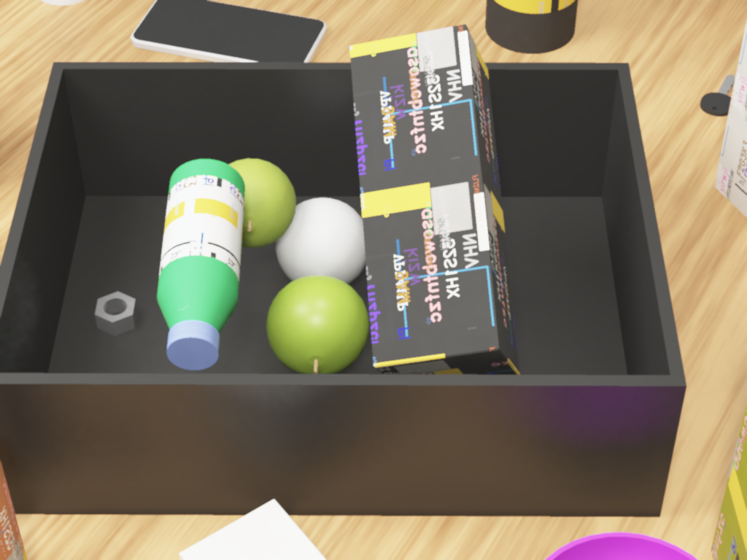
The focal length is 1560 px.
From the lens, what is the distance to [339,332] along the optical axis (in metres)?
0.987

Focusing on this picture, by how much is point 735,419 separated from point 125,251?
0.440m

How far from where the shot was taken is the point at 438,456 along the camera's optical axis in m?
0.910

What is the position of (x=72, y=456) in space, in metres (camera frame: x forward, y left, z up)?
(0.914, 0.177, -0.104)

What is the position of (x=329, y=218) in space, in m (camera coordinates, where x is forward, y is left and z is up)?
(1.045, 0.030, 0.041)

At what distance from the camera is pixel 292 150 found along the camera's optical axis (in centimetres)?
112.7

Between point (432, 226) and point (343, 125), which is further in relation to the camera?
point (343, 125)

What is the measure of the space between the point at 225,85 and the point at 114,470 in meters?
0.302

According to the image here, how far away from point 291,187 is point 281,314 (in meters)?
0.094

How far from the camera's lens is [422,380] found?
2.851ft

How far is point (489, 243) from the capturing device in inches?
35.32

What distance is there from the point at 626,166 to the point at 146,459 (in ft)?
1.216

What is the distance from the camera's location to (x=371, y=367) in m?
1.034

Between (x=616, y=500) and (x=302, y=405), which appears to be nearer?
(x=302, y=405)

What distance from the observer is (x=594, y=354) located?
1042 millimetres

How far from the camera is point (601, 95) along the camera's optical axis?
3.574 ft

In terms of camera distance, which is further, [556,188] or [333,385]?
[556,188]
